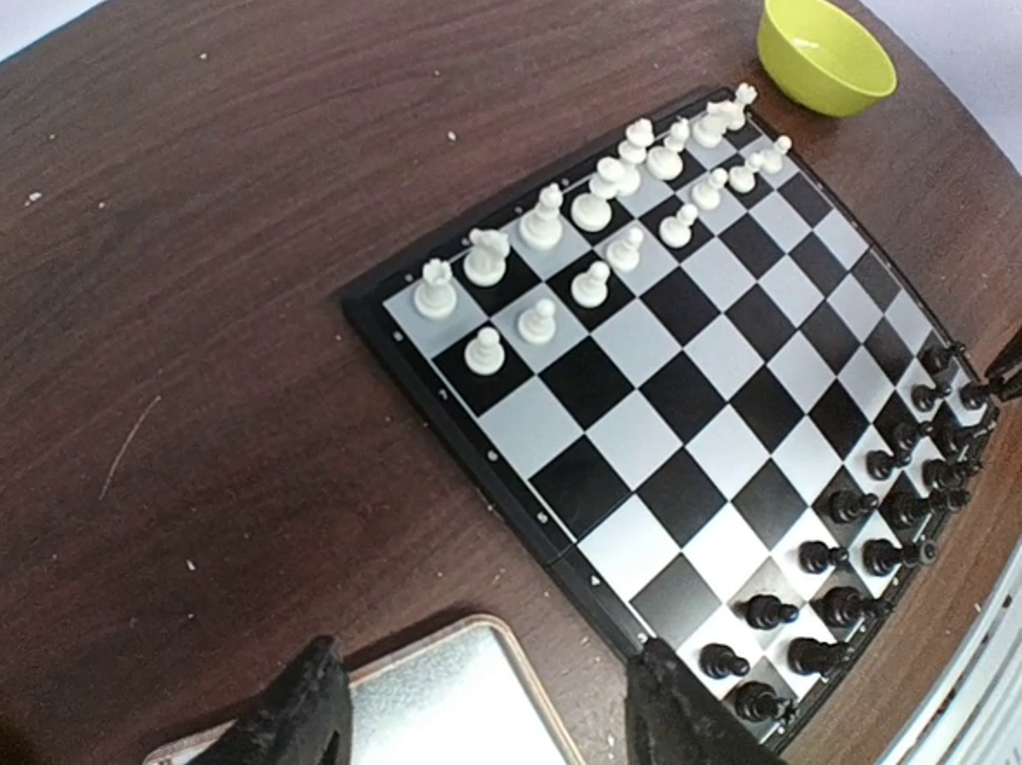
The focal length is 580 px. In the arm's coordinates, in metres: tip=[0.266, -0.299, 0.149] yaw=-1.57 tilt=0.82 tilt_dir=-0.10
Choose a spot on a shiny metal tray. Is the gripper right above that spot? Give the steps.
Shiny metal tray: at (454, 700)
Going straight down, the gripper lands at: (453, 626)
Gap right in the picture ≈ 0.002 m
Gap up in the picture ≈ -0.032 m
Picture right, in the arm's axes = (cos(yaw), sin(yaw)) = (cos(-1.57), sin(-1.57)) = (0.001, -1.000)
Picture up, in the arm's axes = (-sin(yaw), cos(yaw)) = (1.000, 0.001)
Move = gap right × picture right + gap up × picture up = 0.002 × (0.001, -1.000) + (-0.032) × (1.000, 0.001) = (-0.032, -0.002) m
New position = tip + move = (0.266, -0.299) + (-0.032, -0.002) = (0.234, -0.301) m
Length of the move = √((-0.032)² + (-0.002)²) = 0.032 m
Lined up (within 0.02 m)? 0.032 ≥ 0.02, so no
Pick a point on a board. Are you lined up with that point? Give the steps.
Board: at (662, 449)
Going straight down, the gripper lands at: (453, 626)
Gap right in the picture ≈ 0.088 m
Gap up in the picture ≈ 0.072 m
Picture right, in the arm's axes = (cos(yaw), sin(yaw)) = (cos(-1.57), sin(-1.57)) = (0.001, -1.000)
Picture up, in the arm's axes = (-sin(yaw), cos(yaw)) = (1.000, 0.001)
Move = gap right × picture right + gap up × picture up = 0.088 × (0.001, -1.000) + 0.072 × (1.000, 0.001) = (0.072, -0.088) m
New position = tip + move = (0.266, -0.299) + (0.072, -0.088) = (0.338, -0.387) m
Length of the move = √(0.072² + (-0.088)²) = 0.114 m
Lined up (within 0.02 m)? 0.114 ≥ 0.02, so no
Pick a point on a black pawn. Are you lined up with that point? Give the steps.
Black pawn: at (719, 662)
Going straight down, the gripper lands at: (453, 626)
Gap right in the picture ≈ 0.108 m
Gap up in the picture ≈ -0.020 m
Picture right, in the arm's axes = (cos(yaw), sin(yaw)) = (cos(-1.57), sin(-1.57)) = (0.001, -1.000)
Picture up, in the arm's axes = (-sin(yaw), cos(yaw)) = (1.000, 0.001)
Move = gap right × picture right + gap up × picture up = 0.108 × (0.001, -1.000) + (-0.020) × (1.000, 0.001) = (-0.020, -0.108) m
New position = tip + move = (0.266, -0.299) + (-0.020, -0.108) = (0.246, -0.407) m
Length of the move = √((-0.020)² + (-0.108)²) = 0.110 m
Lined up (within 0.02 m)? 0.110 ≥ 0.02, so no
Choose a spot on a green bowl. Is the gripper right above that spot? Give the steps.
Green bowl: at (823, 77)
Going straight down, the gripper lands at: (453, 626)
Gap right in the picture ≈ 0.228 m
Gap up in the picture ≈ 0.303 m
Picture right, in the arm's axes = (cos(yaw), sin(yaw)) = (cos(-1.57), sin(-1.57)) = (0.001, -1.000)
Picture up, in the arm's axes = (-sin(yaw), cos(yaw)) = (1.000, 0.001)
Move = gap right × picture right + gap up × picture up = 0.228 × (0.001, -1.000) + 0.303 × (1.000, 0.001) = (0.303, -0.228) m
New position = tip + move = (0.266, -0.299) + (0.303, -0.228) = (0.569, -0.527) m
Length of the move = √(0.303² + (-0.228)²) = 0.379 m
Lined up (within 0.02 m)? 0.379 ≥ 0.02, so no
